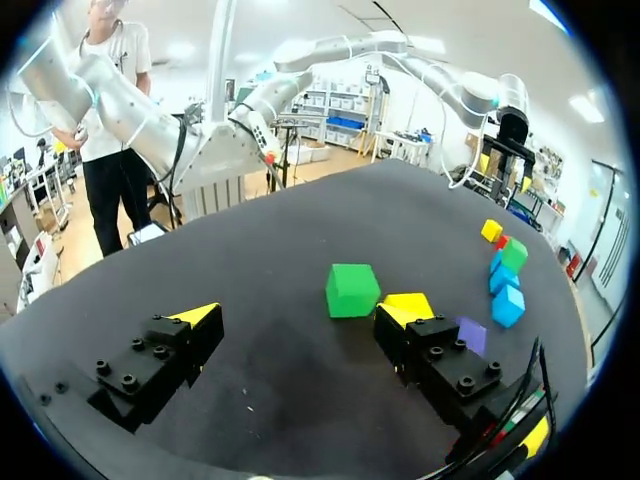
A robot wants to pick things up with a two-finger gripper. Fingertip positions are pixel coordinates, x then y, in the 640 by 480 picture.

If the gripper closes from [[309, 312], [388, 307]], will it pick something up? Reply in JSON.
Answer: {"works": true}

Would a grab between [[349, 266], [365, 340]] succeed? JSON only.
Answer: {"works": true}

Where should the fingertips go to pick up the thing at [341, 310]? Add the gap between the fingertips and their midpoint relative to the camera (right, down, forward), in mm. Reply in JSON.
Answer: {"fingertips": [[313, 298], [380, 297]], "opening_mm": 54, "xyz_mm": [32, 50, 154]}

